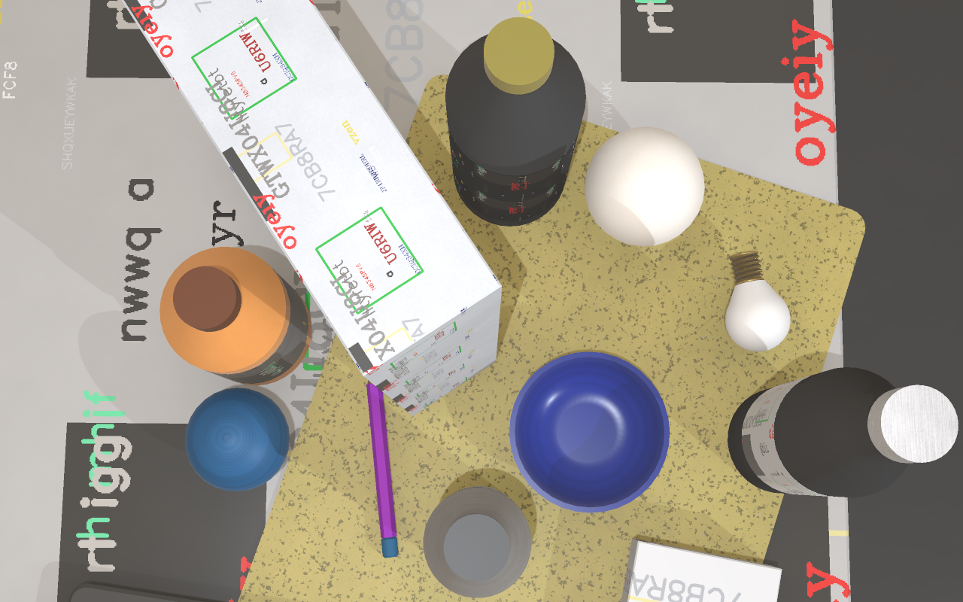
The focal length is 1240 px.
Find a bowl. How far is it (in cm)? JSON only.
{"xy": [589, 432], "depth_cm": 70.7}
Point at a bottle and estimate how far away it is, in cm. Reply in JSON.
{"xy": [235, 317], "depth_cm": 59.7}
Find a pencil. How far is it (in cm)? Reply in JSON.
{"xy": [382, 471], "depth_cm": 70.0}
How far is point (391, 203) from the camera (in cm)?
43.3
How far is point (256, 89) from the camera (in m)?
0.439
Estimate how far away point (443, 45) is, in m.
0.745
